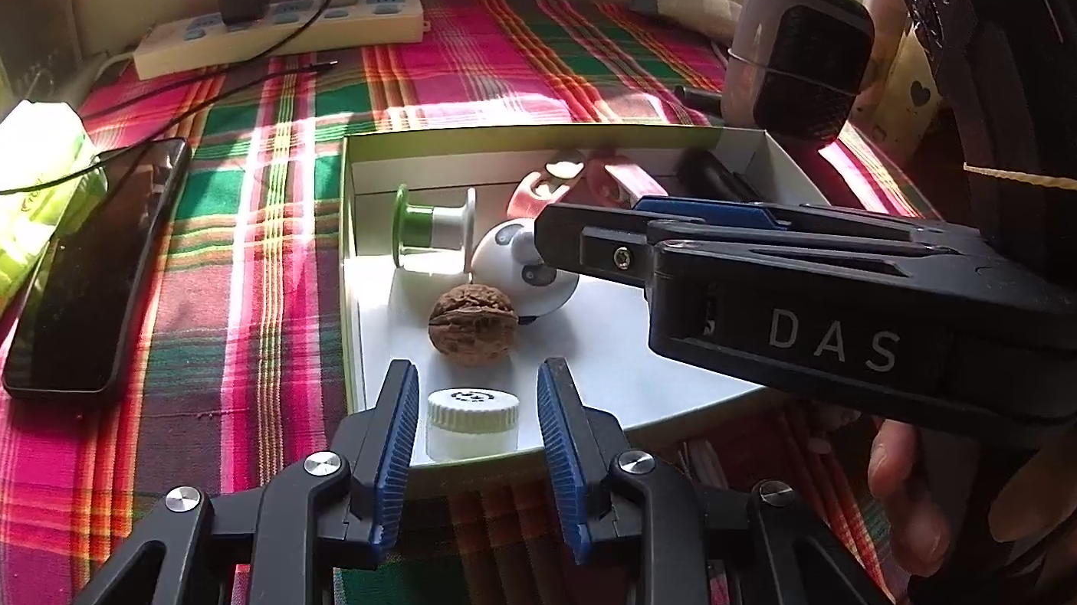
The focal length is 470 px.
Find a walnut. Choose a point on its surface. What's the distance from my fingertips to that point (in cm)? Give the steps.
Where the fingertips would meet: pixel (475, 375), depth ≈ 13.1 cm
Walnut: pixel (474, 321), depth ≈ 15.2 cm
Forward = object depth − fingertip depth = 15.2 − 13.1 = 2.1 cm
Right of the fingertips ≈ 0.0 cm
Down from the fingertips ≈ -1.2 cm
Straight-line distance = √(forward² + right² + down²) = √(2.1² + 0.0² + (-1.2)²) = 2.4 cm
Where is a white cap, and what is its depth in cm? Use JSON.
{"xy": [466, 421], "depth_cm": 12.1}
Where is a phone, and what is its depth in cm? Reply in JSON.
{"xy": [100, 248], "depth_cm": 17.6}
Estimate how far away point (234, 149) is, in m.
0.245
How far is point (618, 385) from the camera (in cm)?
16.4
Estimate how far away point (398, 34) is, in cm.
34.5
